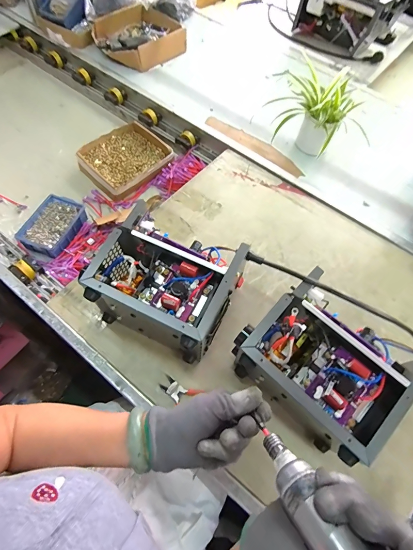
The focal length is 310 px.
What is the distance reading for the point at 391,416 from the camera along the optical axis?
387 mm

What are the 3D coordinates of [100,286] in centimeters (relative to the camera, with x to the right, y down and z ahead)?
(-16.1, 1.7, 47.1)

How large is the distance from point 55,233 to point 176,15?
3.207 feet

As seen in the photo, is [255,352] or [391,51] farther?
[391,51]

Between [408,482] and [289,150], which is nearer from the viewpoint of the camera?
[408,482]

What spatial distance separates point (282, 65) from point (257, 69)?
0.356 feet

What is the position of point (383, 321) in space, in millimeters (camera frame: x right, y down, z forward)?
(347, 92, 608)

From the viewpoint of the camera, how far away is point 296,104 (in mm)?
777

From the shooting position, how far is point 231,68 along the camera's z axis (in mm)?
1062

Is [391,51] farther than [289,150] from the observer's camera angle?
Yes

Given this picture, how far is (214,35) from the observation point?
3.734 feet

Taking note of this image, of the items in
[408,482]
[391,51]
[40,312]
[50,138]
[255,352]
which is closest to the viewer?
[255,352]

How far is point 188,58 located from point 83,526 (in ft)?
4.072

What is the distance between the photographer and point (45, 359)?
1.194m

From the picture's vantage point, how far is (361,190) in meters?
0.791

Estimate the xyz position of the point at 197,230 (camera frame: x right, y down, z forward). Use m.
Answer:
(-0.021, -0.102, 0.709)

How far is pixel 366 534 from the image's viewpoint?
214 millimetres

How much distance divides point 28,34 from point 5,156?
56.8cm

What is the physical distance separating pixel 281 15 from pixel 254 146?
0.778 metres

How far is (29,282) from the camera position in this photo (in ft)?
2.194

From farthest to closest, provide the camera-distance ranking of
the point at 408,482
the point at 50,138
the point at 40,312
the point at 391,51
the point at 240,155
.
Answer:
the point at 391,51 > the point at 50,138 > the point at 240,155 > the point at 40,312 > the point at 408,482

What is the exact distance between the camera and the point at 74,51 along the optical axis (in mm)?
1047

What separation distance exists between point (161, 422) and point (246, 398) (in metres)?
0.098
